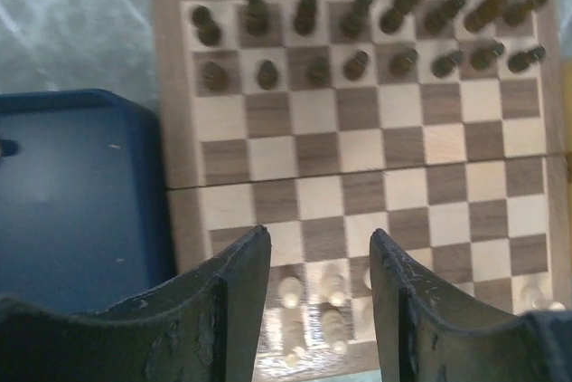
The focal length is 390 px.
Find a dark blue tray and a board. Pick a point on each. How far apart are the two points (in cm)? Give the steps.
Dark blue tray: pixel (63, 237), depth: about 27.0 cm
Board: pixel (417, 156), depth: about 27.8 cm
Offset in the image plane: about 25.4 cm
Depth offset = 27.8 - 27.0 = 0.8 cm
Straight-line distance = sqrt(offset in the image plane^2 + depth offset^2) = sqrt(25.4^2 + 0.8^2) = 25.4 cm
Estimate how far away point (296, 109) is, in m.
0.265
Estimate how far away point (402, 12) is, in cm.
23.8
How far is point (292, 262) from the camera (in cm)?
26.9
